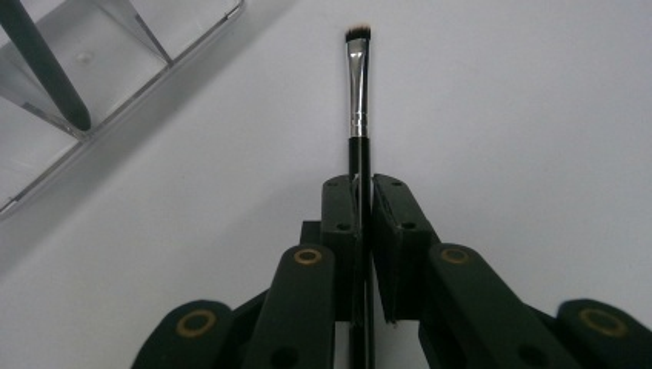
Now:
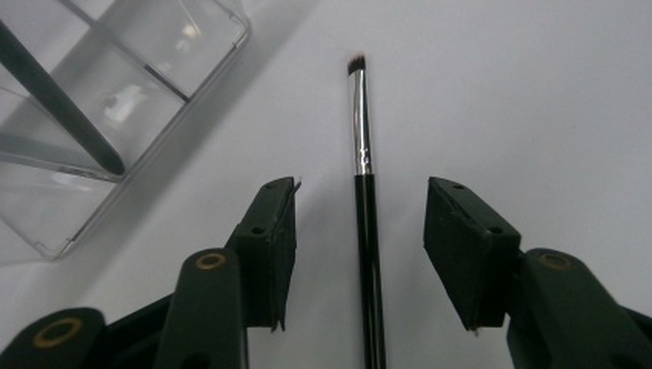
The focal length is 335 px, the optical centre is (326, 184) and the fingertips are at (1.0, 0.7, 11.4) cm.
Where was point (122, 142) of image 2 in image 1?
[93, 98]
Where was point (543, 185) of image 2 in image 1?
[543, 169]
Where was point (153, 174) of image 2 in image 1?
[122, 135]
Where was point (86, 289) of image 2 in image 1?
[23, 256]
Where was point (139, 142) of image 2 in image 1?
[111, 100]
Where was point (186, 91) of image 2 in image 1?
[171, 53]
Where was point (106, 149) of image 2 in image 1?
[76, 103]
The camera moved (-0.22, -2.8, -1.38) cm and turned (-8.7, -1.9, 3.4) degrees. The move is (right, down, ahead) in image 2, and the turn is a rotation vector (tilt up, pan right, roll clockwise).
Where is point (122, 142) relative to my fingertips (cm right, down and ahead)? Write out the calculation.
Match in image 1: (93, 98)
Lens distortion: small
With the camera's turn undone = (93, 98) rotated by (8.7, 1.9, -3.4) degrees = (92, 58)
Disparity in y = 58 - 142 = -84 px
Pixels from centre = 58 - 184 = -126 px
Depth = (focal length × move down - pixels from centre × move ahead) / disparity = (335 × (-2.8) - (-126) × (-1.38)) / (-84) = (-938 - 173.88) / (-84) = -1111.88 / (-84) = 13.2 cm
Right of the camera = (x - centre x) × depth / focal length = (122 - 326) × 13.2 / 335 = -8.0 cm
Down from the camera = (y - centre y) × depth / focal length = (142 - 184) × 13.2 / 335 = -1.7 cm
From the fingertips = (right, down, depth) - fingertips = (-8.0, -1.7, 13.2) - (1.0, 0.7, 11.4) = (-9.0, -2.4, 1.8) cm
Would the fingertips close on that exact spot? no
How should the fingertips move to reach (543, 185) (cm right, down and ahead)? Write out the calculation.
Match in image 1: (543, 169)
Lens distortion: small
With the camera's turn undone = (543, 169) rotated by (8.7, 1.9, -3.4) degrees = (561, 102)
Disparity in y = 102 - 185 = -83 px
Pixels from centre = 102 - 184 = -82 px
Depth = (focal length × move down - pixels from centre × move ahead) / disparity = (335 × (-2.8) - (-82) × (-1.38)) / (-83) = (-938 - 113.16) / (-83) = -1051.16 / (-83) = 12.7 cm
Right of the camera = (x - centre x) × depth / focal length = (543 - 326) × 12.7 / 335 = 8.2 cm
Down from the camera = (y - centre y) × depth / focal length = (185 - 184) × 12.7 / 335 = 0.0 cm
From the fingertips = (right, down, depth) - fingertips = (8.2, 0.0, 12.7) - (1.0, 0.7, 11.4) = (7.2, -0.7, 1.3) cm
Would the fingertips close on that exact spot? no
